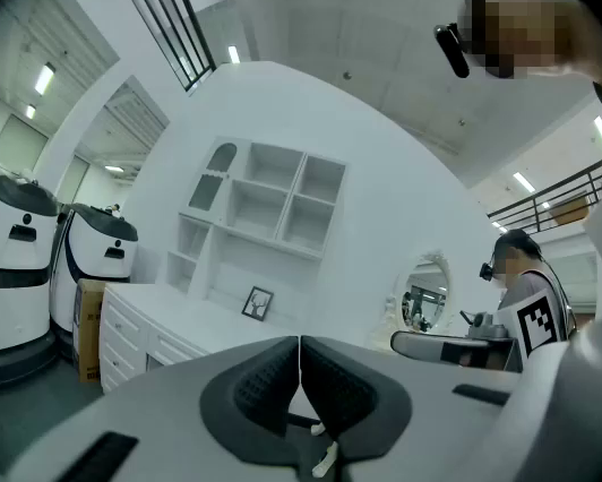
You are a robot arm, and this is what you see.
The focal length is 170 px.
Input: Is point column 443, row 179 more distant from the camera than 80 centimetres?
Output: yes
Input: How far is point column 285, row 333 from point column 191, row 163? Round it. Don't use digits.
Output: one hundred seventy-two centimetres
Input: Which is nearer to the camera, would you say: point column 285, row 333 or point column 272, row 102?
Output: point column 285, row 333
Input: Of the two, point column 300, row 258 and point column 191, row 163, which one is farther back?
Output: point column 191, row 163
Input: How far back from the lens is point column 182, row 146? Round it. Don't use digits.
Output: one hundred fifty-one centimetres
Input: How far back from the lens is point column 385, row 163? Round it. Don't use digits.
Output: one hundred forty centimetres
